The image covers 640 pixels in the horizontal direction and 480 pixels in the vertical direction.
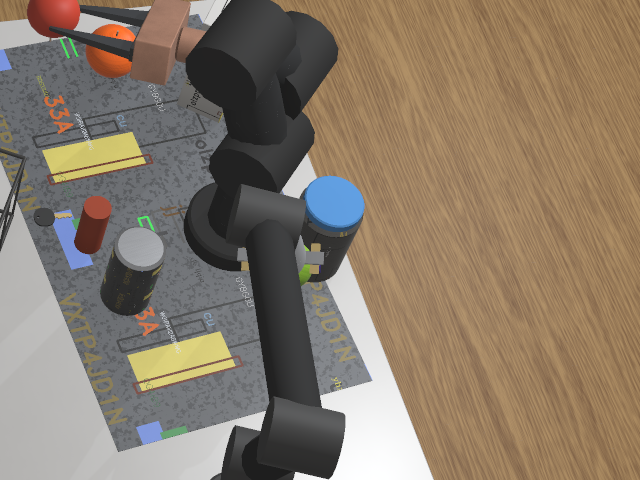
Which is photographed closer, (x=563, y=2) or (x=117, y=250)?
(x=117, y=250)

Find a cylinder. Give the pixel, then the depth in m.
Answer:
(92, 224), 2.474 m

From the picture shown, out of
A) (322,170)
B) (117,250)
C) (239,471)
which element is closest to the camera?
(239,471)

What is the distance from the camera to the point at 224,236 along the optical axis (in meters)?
2.555

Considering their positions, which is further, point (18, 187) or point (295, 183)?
point (295, 183)

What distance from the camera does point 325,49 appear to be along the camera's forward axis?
2.435 metres

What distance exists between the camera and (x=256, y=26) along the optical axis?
229.6cm

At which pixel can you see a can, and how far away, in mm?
(132, 271), 2403 mm

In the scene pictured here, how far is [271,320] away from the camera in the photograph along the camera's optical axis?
2.084 metres

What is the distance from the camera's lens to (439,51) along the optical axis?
13.153ft

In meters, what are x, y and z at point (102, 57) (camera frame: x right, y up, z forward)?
(-0.300, 0.252, 2.646)

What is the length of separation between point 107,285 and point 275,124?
30.7 centimetres

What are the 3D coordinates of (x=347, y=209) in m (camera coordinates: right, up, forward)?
(0.036, 0.040, 2.503)

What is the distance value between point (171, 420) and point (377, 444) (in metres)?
0.272

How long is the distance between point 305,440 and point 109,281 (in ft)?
1.848

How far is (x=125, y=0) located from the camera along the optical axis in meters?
3.868

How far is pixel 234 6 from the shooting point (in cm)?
232.1

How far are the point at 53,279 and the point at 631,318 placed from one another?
158.9 cm

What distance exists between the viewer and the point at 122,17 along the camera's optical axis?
2.478 m
